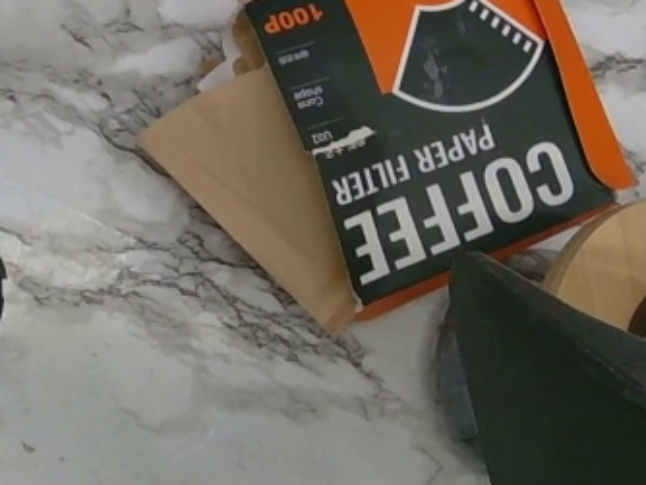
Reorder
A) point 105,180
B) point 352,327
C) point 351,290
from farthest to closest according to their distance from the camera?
point 352,327
point 105,180
point 351,290

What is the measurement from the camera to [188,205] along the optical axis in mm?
338

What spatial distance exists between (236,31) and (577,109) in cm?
15.4

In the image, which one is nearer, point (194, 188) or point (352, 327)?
point (194, 188)

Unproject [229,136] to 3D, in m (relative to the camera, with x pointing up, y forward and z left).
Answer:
(0.044, 0.311, 0.039)

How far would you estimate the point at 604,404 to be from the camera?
0.294 feet

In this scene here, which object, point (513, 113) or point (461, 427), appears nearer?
point (513, 113)

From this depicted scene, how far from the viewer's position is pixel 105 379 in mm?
321

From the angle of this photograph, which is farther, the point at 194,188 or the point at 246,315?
the point at 246,315

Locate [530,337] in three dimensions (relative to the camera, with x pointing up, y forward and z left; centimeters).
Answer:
(-1.3, 11.1, -2.9)

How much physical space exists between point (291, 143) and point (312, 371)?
106 millimetres

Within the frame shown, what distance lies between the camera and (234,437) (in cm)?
33.6

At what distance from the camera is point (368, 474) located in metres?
0.35

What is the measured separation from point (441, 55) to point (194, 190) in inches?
4.68

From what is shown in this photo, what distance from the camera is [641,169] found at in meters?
0.41

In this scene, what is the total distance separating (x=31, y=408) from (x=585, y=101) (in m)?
0.27

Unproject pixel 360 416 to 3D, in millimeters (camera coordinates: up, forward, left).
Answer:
(-78, 355, -16)

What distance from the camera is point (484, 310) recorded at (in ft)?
0.44

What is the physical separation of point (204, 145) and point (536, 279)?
16.6 centimetres

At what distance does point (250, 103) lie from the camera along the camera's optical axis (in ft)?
1.01

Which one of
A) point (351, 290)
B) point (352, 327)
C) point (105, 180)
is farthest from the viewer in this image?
point (352, 327)

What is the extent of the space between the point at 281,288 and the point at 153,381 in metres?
0.07

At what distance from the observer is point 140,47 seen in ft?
1.11
